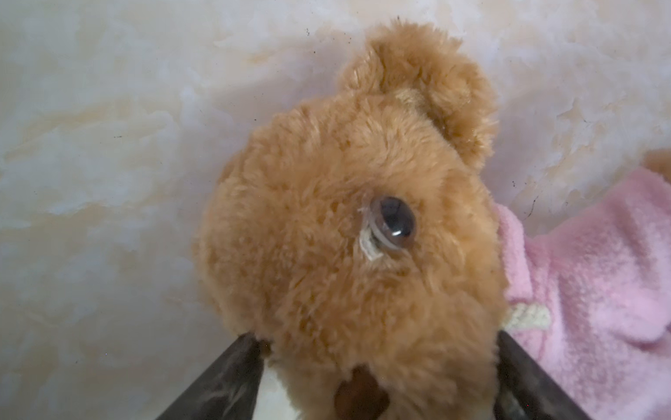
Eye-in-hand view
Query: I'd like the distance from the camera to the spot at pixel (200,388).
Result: 7.9 centimetres
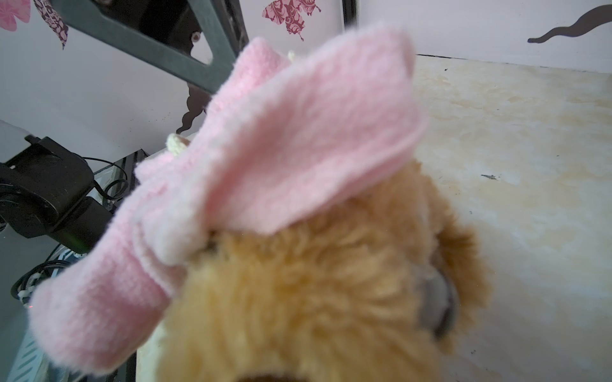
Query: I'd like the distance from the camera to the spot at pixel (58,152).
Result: 26.7 centimetres
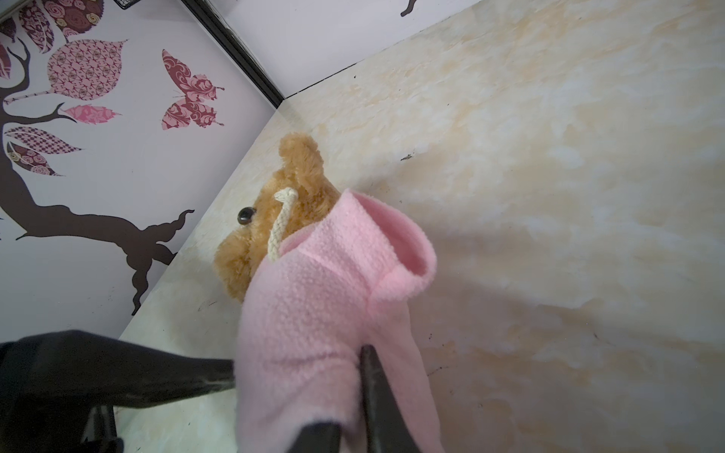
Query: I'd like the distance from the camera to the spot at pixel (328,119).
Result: 48.5 centimetres
